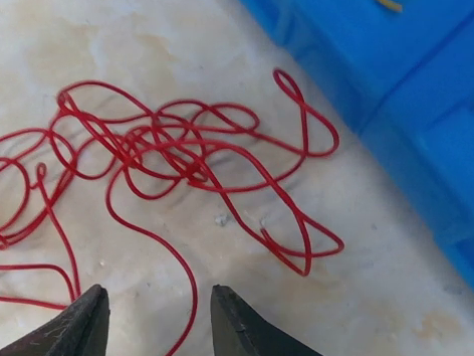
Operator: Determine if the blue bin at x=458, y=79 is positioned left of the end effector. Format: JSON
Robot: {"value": false}
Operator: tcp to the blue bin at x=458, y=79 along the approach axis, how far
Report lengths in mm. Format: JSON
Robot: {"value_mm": 9}
